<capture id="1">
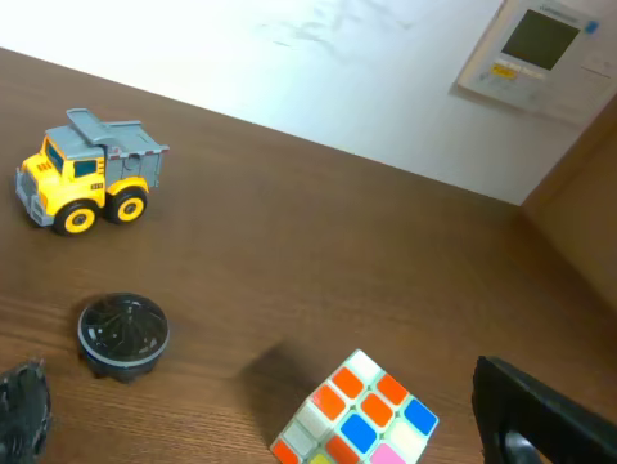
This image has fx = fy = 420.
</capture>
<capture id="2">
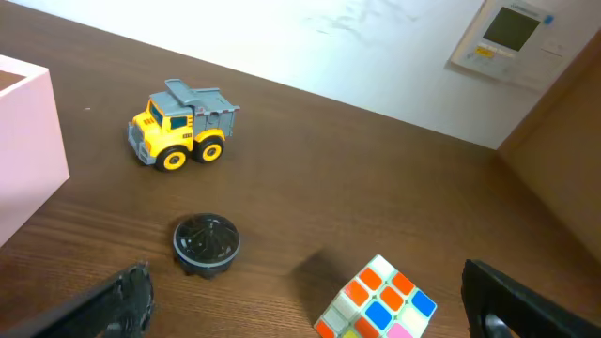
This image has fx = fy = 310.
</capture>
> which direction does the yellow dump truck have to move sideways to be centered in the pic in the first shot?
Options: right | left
right
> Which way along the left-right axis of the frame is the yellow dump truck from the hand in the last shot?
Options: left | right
left
